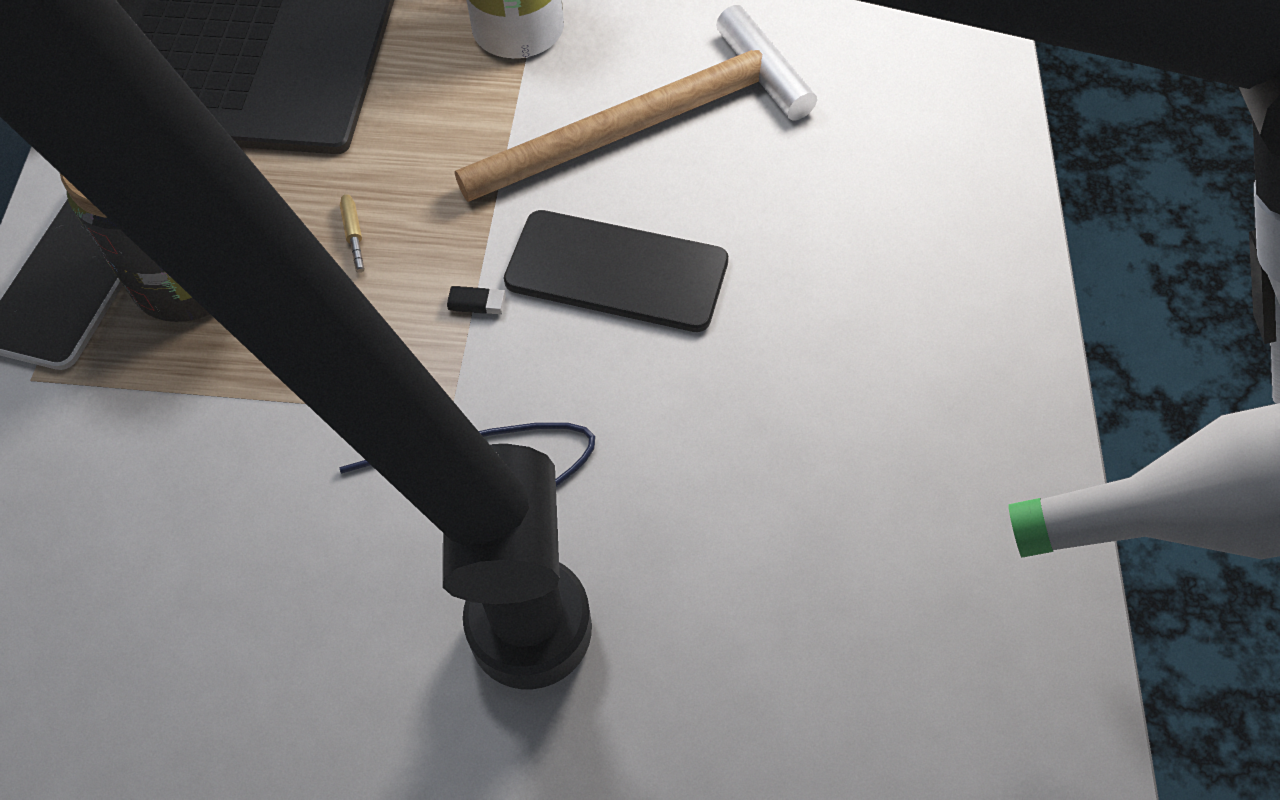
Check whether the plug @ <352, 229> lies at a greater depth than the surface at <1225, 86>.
No
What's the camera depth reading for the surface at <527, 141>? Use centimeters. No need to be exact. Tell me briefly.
The camera is 90 centimeters from the surface at <527, 141>.
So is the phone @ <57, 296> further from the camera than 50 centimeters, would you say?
Yes
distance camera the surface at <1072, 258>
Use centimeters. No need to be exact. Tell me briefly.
It's 193 centimeters away.
